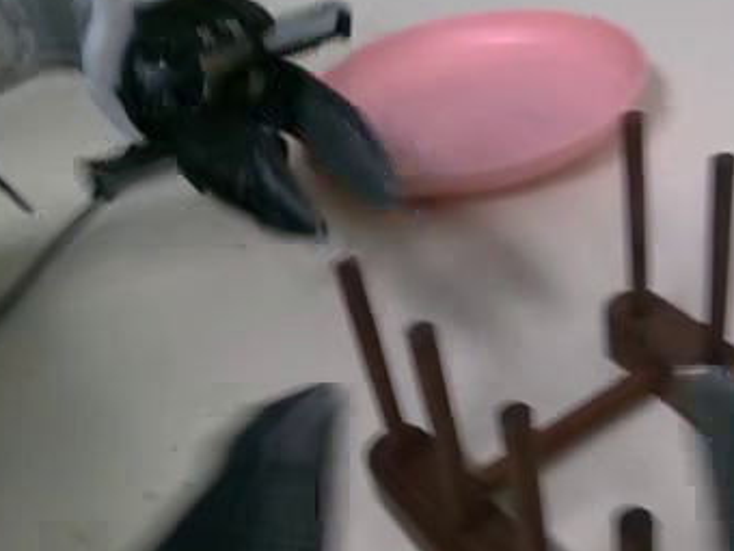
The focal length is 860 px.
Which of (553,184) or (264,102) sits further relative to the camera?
(553,184)

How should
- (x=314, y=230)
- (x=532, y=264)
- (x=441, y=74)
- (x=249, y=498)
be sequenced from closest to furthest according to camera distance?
(x=249, y=498), (x=314, y=230), (x=532, y=264), (x=441, y=74)

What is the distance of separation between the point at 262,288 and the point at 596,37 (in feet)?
0.855

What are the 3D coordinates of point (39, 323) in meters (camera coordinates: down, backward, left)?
(0.024, -0.424, 0.156)

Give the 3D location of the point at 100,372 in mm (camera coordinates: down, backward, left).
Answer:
(43, -382, 116)

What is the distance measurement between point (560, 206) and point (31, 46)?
232mm

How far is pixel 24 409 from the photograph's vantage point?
37.4 cm

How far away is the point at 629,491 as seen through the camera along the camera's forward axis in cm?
26.2

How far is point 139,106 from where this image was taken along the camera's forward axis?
298 millimetres

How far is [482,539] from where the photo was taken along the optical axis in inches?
9.56

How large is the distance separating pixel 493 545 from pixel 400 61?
1.234ft

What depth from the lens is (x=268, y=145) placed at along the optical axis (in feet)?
0.916

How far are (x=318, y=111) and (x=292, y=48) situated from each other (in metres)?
0.032

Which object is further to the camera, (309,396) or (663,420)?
(663,420)

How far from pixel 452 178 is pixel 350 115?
135mm

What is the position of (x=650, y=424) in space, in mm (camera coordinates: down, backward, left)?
(51, -282, -97)

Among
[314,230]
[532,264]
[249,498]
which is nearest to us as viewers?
[249,498]

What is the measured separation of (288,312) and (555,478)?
15.4 cm

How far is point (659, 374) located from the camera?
28.7 cm

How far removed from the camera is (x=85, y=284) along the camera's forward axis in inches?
17.47

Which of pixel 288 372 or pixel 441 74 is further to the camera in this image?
pixel 441 74

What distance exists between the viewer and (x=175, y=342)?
15.22 inches

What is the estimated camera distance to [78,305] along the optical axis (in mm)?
428
